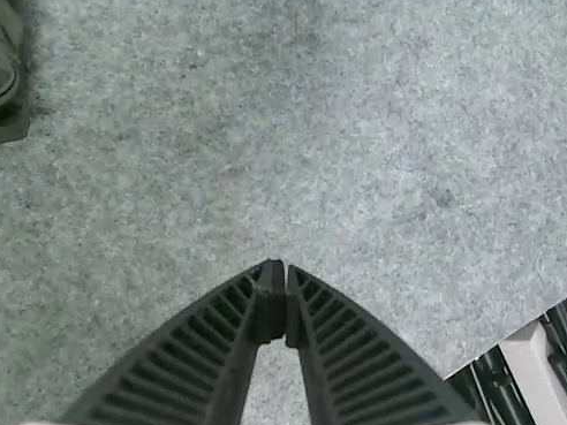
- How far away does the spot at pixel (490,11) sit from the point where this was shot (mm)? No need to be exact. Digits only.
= 340
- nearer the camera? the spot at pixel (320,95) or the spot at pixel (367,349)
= spot at pixel (367,349)
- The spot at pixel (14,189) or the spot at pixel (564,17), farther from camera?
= spot at pixel (564,17)
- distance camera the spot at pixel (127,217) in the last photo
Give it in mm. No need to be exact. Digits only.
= 282
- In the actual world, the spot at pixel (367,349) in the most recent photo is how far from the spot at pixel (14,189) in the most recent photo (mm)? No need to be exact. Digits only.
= 231
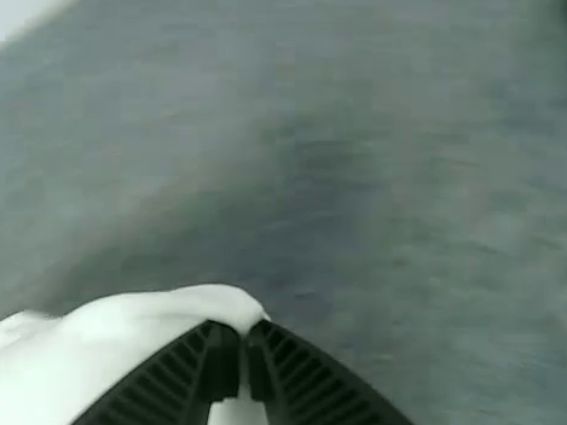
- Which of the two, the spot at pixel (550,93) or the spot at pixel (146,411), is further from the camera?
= spot at pixel (550,93)
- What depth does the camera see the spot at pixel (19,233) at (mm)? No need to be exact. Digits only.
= 326
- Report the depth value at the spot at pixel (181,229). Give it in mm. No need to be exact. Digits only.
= 313
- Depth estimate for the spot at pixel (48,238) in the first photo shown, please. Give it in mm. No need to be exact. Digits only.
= 273
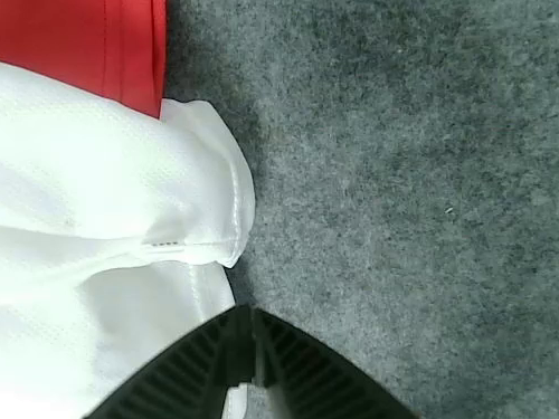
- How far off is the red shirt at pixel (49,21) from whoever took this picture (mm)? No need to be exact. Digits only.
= 182
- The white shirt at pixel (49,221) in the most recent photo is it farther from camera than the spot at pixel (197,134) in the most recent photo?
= No.
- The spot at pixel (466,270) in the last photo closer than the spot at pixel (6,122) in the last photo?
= No.
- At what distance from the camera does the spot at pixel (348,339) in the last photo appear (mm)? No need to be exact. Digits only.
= 238
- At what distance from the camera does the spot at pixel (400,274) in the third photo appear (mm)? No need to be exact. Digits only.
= 231
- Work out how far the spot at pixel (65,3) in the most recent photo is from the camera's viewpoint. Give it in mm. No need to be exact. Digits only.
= 185
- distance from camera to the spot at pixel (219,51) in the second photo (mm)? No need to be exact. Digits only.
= 354
